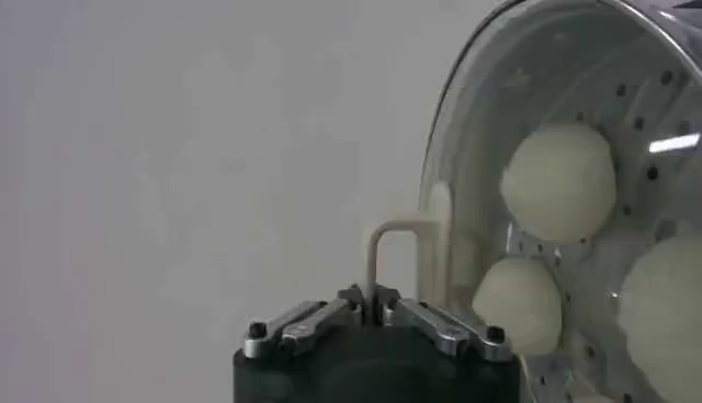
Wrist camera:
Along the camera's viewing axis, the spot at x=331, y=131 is 50 cm out.
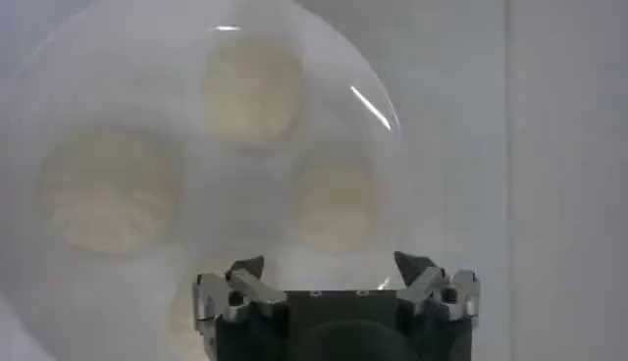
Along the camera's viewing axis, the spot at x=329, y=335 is 11 cm out.
